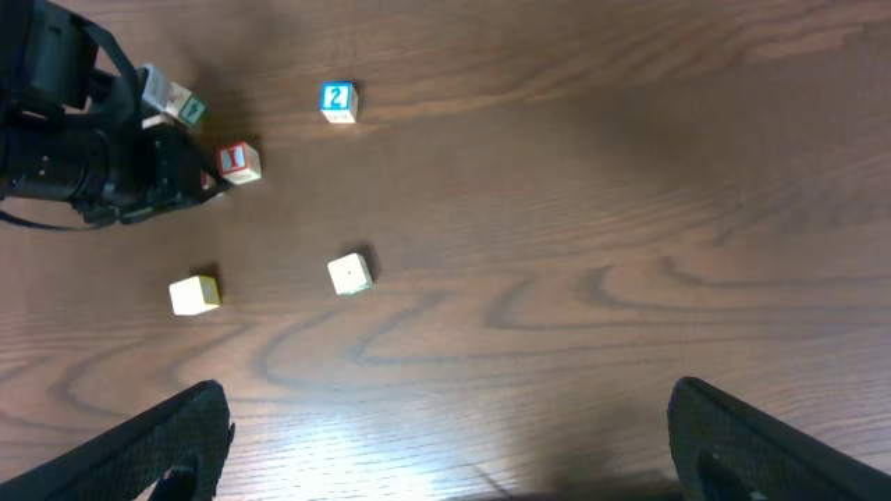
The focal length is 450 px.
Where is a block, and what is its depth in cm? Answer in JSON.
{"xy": [192, 292], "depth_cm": 43.0}
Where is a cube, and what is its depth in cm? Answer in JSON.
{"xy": [348, 269], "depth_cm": 42.3}
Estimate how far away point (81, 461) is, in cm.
6.3
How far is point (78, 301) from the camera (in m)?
0.470
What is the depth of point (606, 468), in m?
0.406
